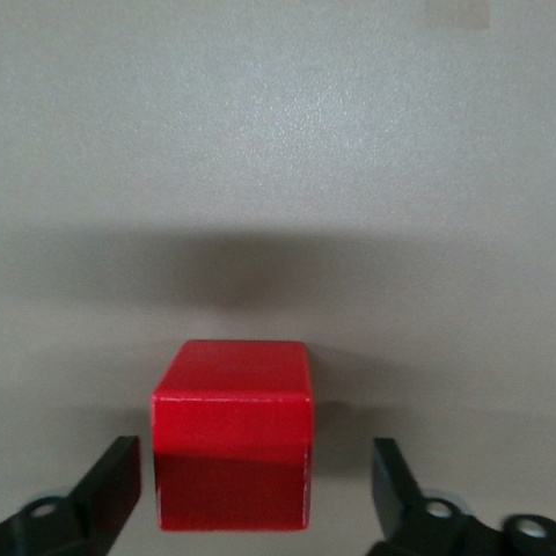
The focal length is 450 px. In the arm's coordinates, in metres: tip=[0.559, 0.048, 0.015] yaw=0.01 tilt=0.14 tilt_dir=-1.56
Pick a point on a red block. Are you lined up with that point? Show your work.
Red block: at (233, 452)
Going straight down, the gripper lands at: (256, 452)
Offset right in the picture ≈ -0.006 m
Offset up in the picture ≈ 0.015 m
Picture right, in the arm's axes = (cos(yaw), sin(yaw)) = (cos(0.01), sin(0.01)) = (1.000, 0.010)
Picture up, in the arm's axes = (-sin(yaw), cos(yaw)) = (-0.010, 1.000)
Move = offset right · picture right + offset up · picture up = -0.006 · (1.000, 0.010) + 0.015 · (-0.010, 1.000) = (-0.006, 0.015) m
New position = tip + move = (0.559, 0.048) + (-0.006, 0.015) = (0.553, 0.063) m
Distance to move = √((-0.006)² + 0.015²) = 0.016 m
Lined up (within 0.02 m)? 0.016 < 0.02, so yes
